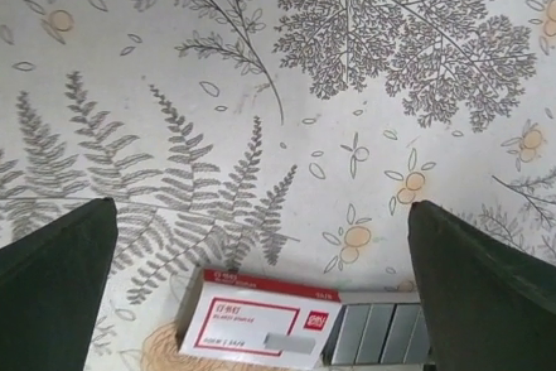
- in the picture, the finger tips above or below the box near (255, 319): above
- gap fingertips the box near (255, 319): 107 millimeters
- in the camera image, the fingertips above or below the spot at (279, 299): above
